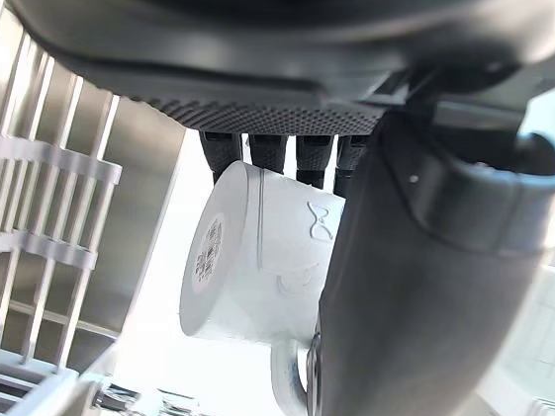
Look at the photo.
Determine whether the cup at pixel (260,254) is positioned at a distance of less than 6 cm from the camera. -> No
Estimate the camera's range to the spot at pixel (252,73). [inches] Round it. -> 2 in
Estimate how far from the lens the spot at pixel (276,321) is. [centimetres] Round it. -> 9 cm
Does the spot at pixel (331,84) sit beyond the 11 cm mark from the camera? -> No
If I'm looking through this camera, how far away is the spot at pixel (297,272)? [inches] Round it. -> 4 in
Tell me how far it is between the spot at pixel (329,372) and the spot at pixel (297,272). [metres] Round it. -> 0.04 m
